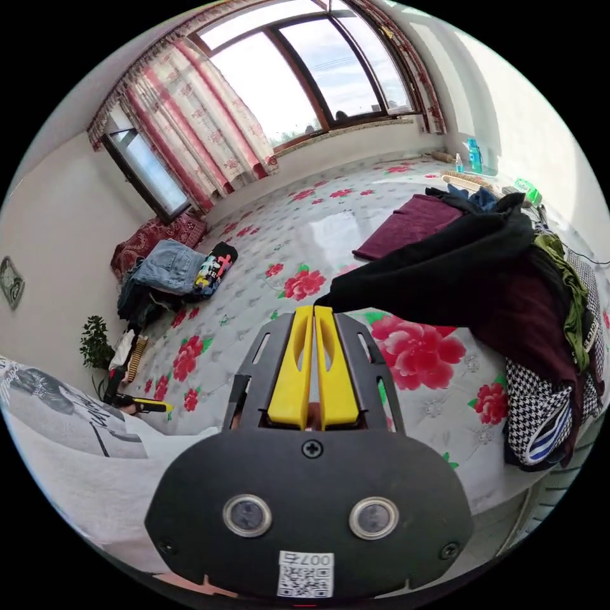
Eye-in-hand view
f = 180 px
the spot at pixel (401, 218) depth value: 69 centimetres.
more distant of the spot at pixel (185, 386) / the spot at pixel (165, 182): The spot at pixel (165, 182).
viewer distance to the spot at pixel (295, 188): 171 centimetres.
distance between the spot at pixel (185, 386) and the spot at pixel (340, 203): 134 centimetres.
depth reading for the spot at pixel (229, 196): 187 centimetres.
